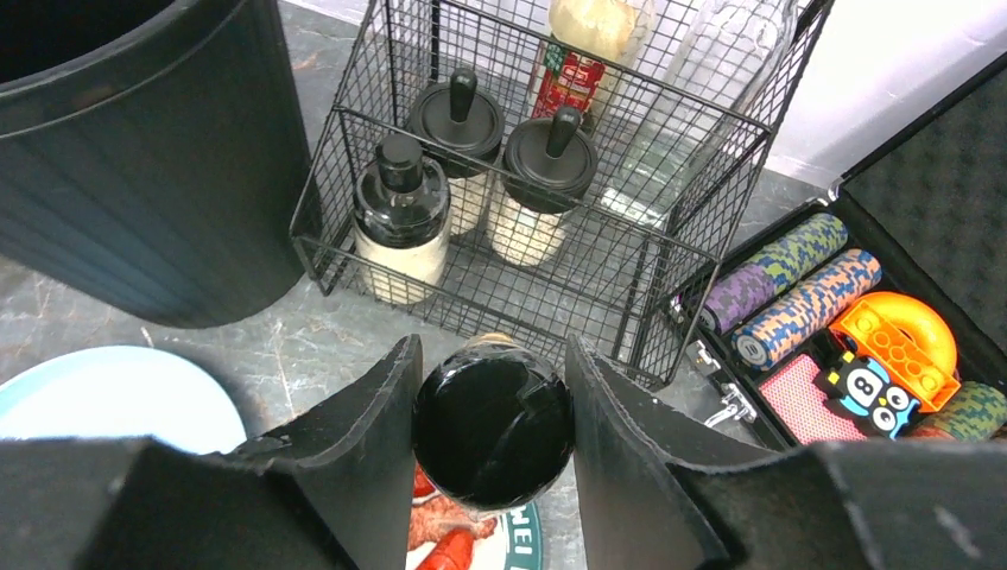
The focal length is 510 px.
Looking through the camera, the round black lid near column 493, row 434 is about 12.6 centimeters away.
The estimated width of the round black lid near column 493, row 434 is 4.2 centimeters.
